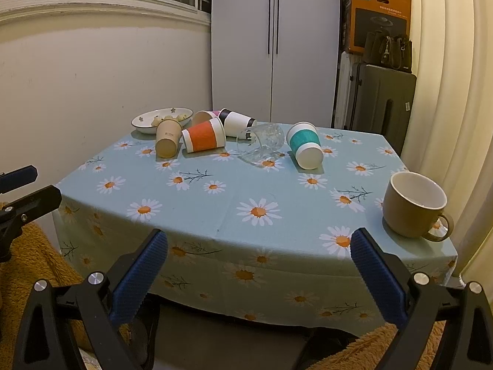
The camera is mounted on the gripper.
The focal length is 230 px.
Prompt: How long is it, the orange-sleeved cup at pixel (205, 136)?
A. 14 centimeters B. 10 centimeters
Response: B

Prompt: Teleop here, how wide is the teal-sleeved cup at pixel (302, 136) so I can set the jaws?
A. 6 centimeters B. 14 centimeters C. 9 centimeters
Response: A

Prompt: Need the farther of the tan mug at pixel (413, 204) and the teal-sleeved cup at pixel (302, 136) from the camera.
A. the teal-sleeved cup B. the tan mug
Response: A

